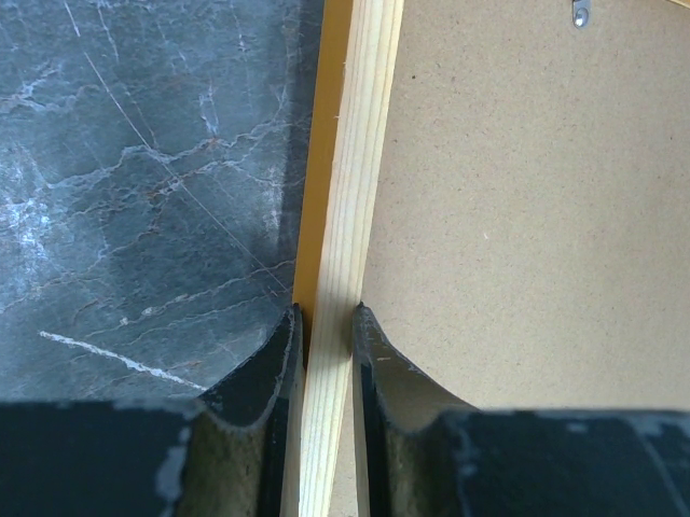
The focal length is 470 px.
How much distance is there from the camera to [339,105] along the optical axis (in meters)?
0.13

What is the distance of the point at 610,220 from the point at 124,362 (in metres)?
0.20

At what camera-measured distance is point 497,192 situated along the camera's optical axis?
0.17 meters

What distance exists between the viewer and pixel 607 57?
175 millimetres

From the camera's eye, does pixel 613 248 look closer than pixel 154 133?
No

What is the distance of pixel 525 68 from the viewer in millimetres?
162

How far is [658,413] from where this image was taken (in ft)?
0.12

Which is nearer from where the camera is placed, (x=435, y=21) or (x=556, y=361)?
(x=435, y=21)

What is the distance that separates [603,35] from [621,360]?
6.11 inches

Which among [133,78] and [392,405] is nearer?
[392,405]

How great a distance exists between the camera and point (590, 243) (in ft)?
0.66

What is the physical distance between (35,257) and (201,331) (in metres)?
0.05

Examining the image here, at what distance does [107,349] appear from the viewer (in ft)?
0.44

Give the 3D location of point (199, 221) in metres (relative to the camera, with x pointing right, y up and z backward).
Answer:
(-0.042, 0.011, -0.134)

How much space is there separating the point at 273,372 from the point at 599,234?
0.554 ft

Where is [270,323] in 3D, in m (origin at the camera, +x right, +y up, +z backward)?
(-0.025, -0.022, -0.154)

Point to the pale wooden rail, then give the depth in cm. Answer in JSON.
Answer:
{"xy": [358, 162], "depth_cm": 13.3}

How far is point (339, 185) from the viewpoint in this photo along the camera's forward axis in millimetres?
132
